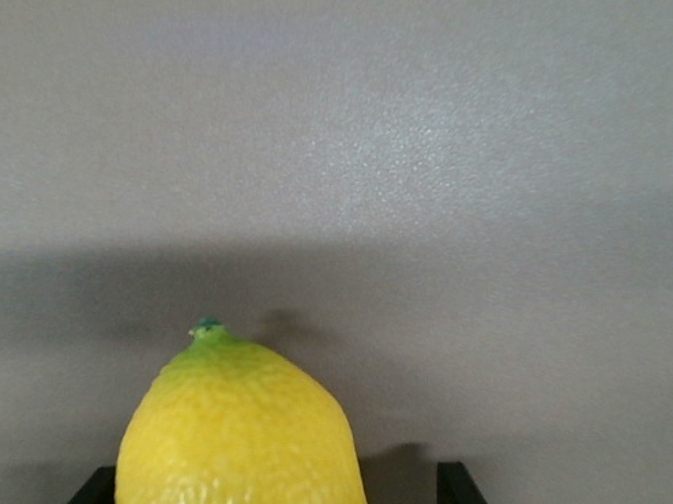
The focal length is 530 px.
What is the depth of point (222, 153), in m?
0.150
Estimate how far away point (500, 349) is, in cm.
15.7
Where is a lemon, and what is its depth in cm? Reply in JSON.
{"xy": [240, 499], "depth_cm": 10.5}
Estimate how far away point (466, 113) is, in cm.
14.9
